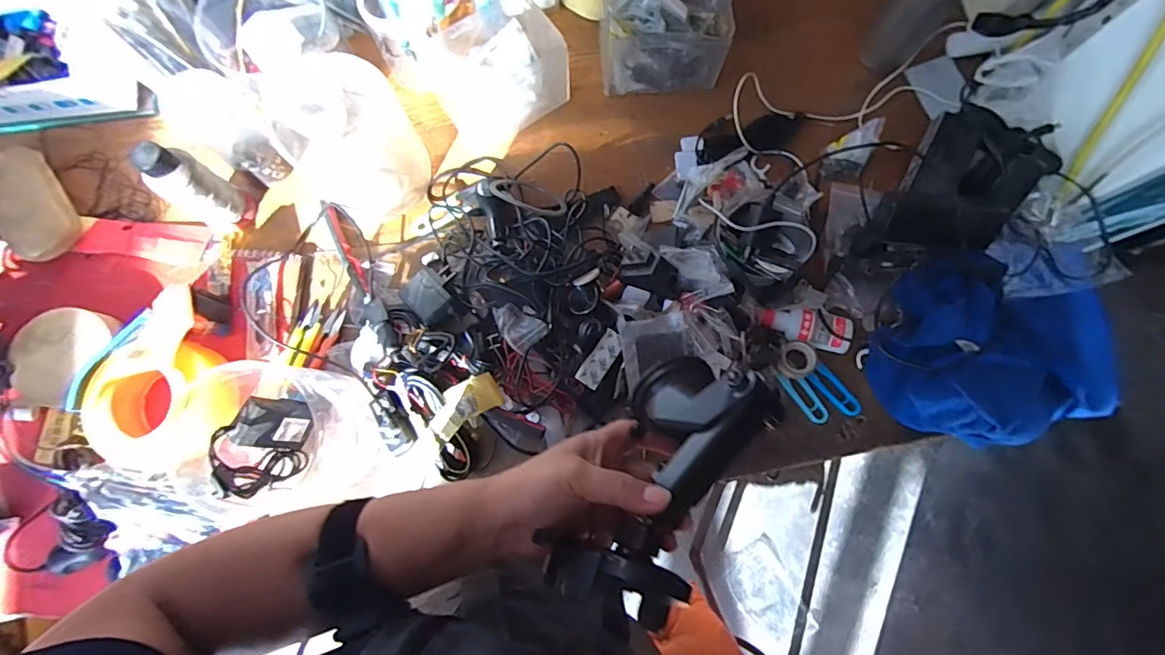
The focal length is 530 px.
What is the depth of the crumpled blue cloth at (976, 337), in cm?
53.4
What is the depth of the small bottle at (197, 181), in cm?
54.3
